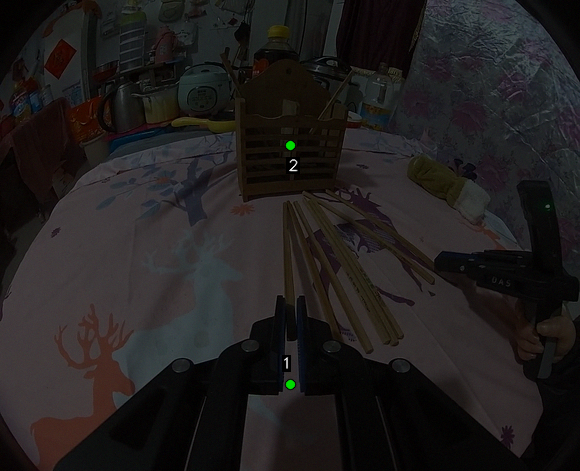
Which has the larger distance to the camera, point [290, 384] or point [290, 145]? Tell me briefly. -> When point [290, 384] and point [290, 145] are compared by camera distance, the farther is point [290, 145].
